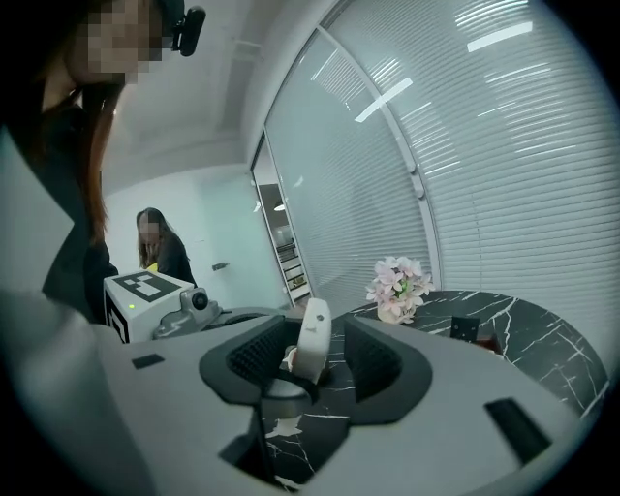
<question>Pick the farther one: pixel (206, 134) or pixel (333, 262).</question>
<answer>pixel (206, 134)</answer>
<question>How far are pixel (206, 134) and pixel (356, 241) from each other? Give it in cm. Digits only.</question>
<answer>291.3</answer>
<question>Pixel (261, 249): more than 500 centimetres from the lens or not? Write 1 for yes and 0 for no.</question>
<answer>0</answer>
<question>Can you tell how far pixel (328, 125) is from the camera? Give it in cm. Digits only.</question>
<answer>68.5</answer>
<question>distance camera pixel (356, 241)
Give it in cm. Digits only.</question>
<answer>79.3</answer>
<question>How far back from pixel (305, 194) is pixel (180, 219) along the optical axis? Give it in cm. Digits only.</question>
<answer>48.2</answer>
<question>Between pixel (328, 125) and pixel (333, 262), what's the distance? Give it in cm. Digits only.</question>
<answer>86.1</answer>
